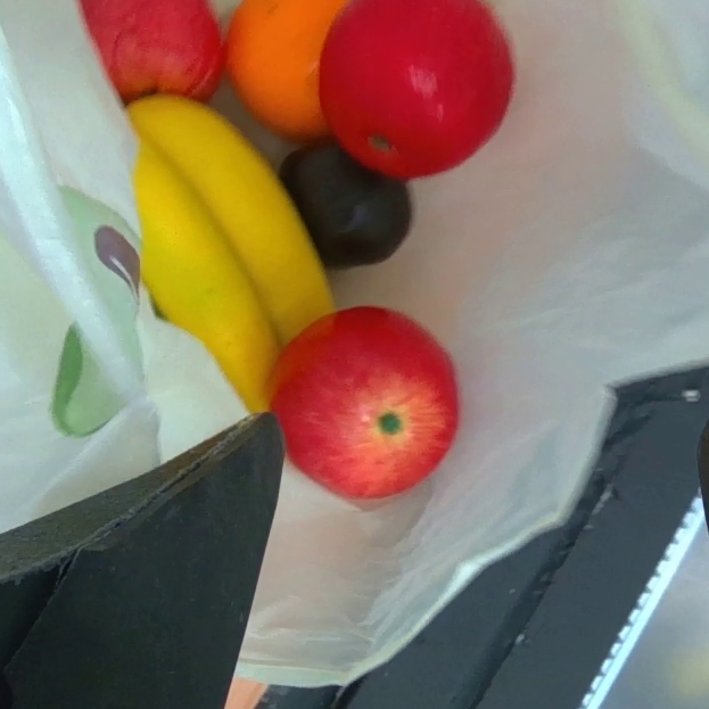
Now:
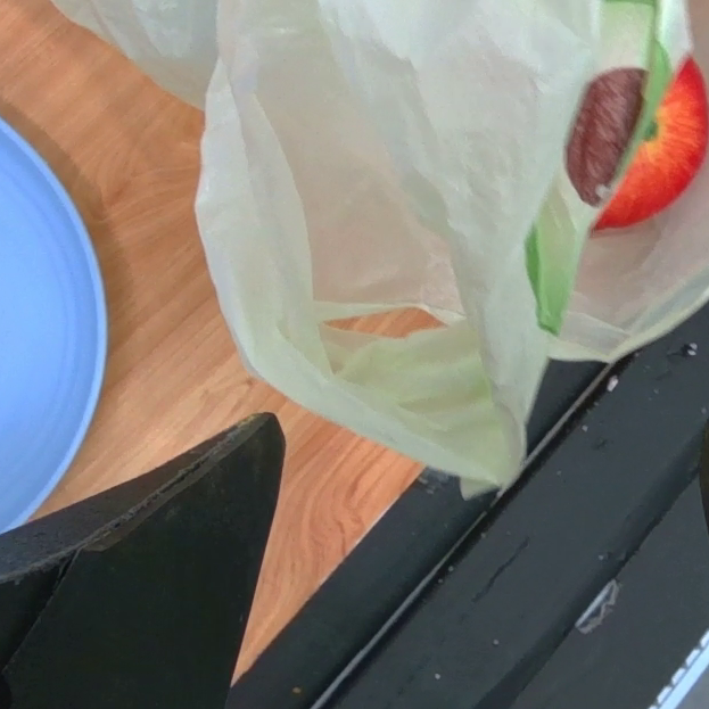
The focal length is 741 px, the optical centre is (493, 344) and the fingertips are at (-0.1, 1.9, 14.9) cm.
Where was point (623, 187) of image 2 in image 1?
[379, 473]
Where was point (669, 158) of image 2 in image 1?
[418, 442]
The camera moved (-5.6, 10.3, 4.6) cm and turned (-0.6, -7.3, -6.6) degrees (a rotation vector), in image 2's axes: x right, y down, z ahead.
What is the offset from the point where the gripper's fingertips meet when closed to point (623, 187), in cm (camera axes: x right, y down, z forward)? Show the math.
Match in image 1: (379, 473)
Lens distortion: small
Corrected for the turn = (379, 473) rotated by (0.6, 7.3, 6.6) degrees = (461, 455)
Disparity in y = 455 - 187 = 268 px
Pixels from centre = 455 - 344 = 111 px
Depth = (focal length × move down - pixels from centre × move ahead) / disparity = (741 × 10.3 - 111 × 4.6) / 268 = (7632.3 - 510.6) / 268 = 7121.7 / 268 = 26.6 cm
Right of the camera = (x - centre x) × depth / focal length = (623 - 493) × 26.6 / 741 = 4.7 cm
Down from the camera = (y - centre y) × depth / focal length = (187 - 344) × 26.6 / 741 = -5.6 cm
From the fingertips = (right, down, depth) - fingertips = (4.7, -5.6, 26.6) - (-0.1, 1.9, 14.9) = (4.8, -7.5, 11.7) cm
Is that point where the fingertips would close? no
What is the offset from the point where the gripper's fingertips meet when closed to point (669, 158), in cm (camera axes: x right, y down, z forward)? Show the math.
Match in image 1: (418, 442)
Lens distortion: small
Corrected for the turn = (418, 442) rotated by (0.6, 7.3, 6.6) degrees = (502, 430)
Disparity in y = 430 - 158 = 272 px
Pixels from centre = 430 - 344 = 86 px
Depth = (focal length × move down - pixels from centre × move ahead) / disparity = (741 × 10.3 - 86 × 4.6) / 272 = (7632.3 - 395.6) / 272 = 7236.7 / 272 = 26.6 cm
Right of the camera = (x - centre x) × depth / focal length = (669 - 493) × 26.6 / 741 = 6.3 cm
Down from the camera = (y - centre y) × depth / focal length = (158 - 344) × 26.6 / 741 = -6.7 cm
From the fingertips = (right, down, depth) - fingertips = (6.3, -6.7, 26.6) - (-0.1, 1.9, 14.9) = (6.4, -8.6, 11.7) cm
Is that point where the fingertips would close? no
